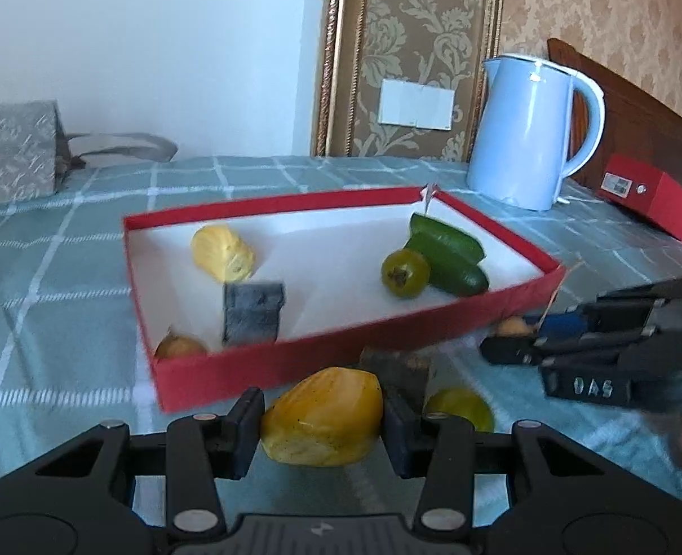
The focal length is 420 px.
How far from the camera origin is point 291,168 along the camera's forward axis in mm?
598

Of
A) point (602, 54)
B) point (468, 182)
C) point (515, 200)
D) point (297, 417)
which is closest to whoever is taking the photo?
point (297, 417)

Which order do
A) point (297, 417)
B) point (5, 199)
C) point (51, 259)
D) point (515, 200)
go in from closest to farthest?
point (297, 417) < point (51, 259) < point (5, 199) < point (515, 200)

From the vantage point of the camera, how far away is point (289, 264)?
12.84 inches

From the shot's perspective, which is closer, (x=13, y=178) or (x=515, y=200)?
(x=13, y=178)

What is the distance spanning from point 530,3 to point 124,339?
1.13 m

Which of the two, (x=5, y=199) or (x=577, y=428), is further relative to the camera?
(x=5, y=199)

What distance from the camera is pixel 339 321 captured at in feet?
0.88

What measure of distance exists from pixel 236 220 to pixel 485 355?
0.753 ft

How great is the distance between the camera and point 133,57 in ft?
2.04

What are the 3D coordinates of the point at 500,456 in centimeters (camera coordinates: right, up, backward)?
(3.9, -4.3, -9.1)

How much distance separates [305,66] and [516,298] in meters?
0.64

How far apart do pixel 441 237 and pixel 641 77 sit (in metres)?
1.46

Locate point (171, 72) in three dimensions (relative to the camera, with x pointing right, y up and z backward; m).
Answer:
(-0.307, 0.381, -0.666)

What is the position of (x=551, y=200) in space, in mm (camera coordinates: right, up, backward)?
(338, 126, -611)

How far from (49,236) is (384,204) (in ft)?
1.11

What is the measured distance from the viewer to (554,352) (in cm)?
19.8

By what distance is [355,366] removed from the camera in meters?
0.23

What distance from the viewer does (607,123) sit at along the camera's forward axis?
1.01 metres

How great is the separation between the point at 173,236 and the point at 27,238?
16.2 cm

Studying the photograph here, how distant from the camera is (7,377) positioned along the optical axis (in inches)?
6.92

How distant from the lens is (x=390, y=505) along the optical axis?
15.8 cm

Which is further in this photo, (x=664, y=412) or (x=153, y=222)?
(x=153, y=222)
